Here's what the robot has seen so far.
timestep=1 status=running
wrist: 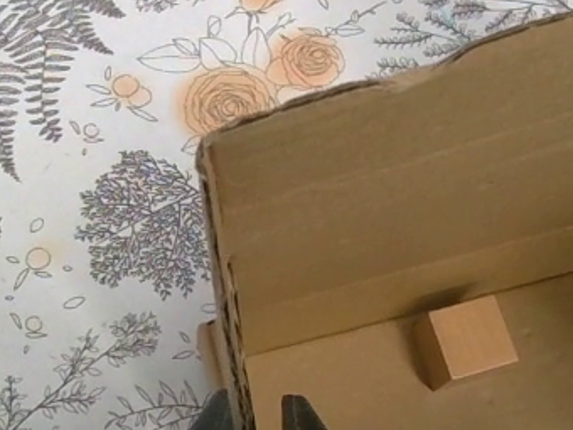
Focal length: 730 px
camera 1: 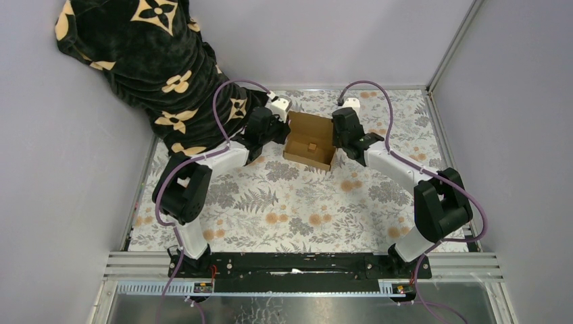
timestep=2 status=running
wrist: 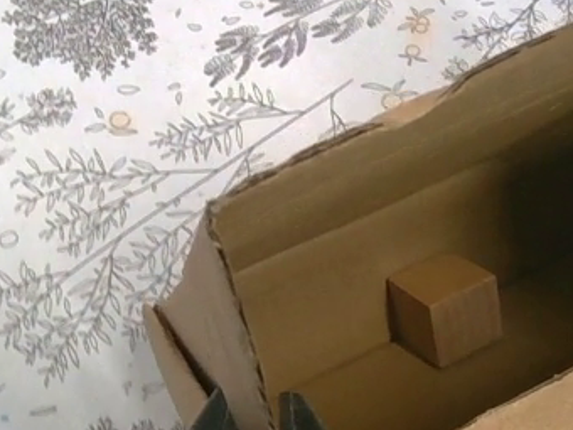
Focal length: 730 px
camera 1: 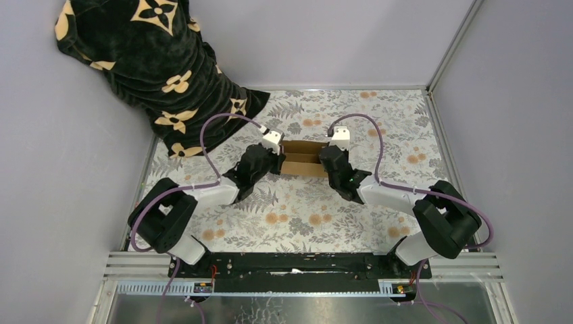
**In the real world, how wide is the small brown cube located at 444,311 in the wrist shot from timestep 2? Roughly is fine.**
roughly 0.04 meters

